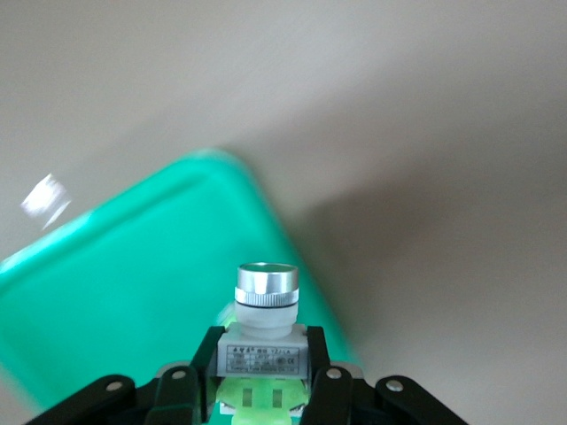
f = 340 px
- Estimate the true distance between the light-green block @ (261, 400) and the green tray @ (133, 283). (Unit: meters) Leave out the unit.
= 0.217
- camera to the surface at (2, 263) distance pls
(Unit: meters) Leave out the unit.
= 0.328
- what is distance of the light-green block @ (261, 400) to the camera
(Unit: meters) Leave out the unit.
= 0.130
- Out of the surface at (450, 125) and the green tray @ (133, 283), which one is the farther away?
= green tray @ (133, 283)
